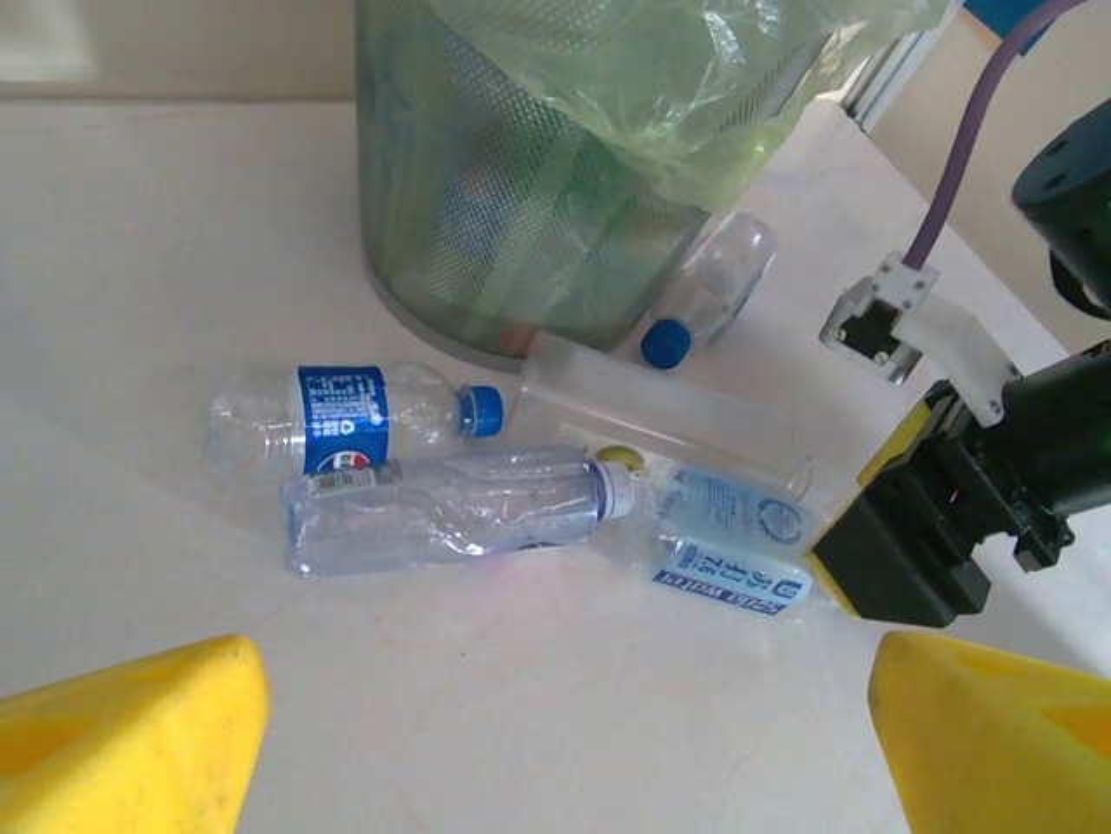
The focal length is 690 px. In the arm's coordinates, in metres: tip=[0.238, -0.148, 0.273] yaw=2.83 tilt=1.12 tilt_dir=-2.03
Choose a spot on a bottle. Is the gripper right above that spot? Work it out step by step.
Bottle: at (387, 516)
Where the gripper would land: below the image
Offset right in the image ≈ -0.026 m
Offset up in the image ≈ 0.128 m
Image right, in the arm's axes = (cos(yaw), sin(yaw)) = (cos(2.83), sin(2.83)) = (-0.952, 0.307)
Image up, in the arm's axes = (-sin(yaw), cos(yaw)) = (-0.307, -0.952)
Move = offset right · image right + offset up · image up = -0.026 · (-0.952, 0.307) + 0.128 · (-0.307, -0.952) = (-0.015, -0.130) m
New position = tip + move = (0.238, -0.148) + (-0.015, -0.130) = (0.223, -0.278) m
Length of the move = √((-0.015)² + (-0.130)²) = 0.131 m
Lined up (within 0.02 m)? 0.131 ≥ 0.02, so no
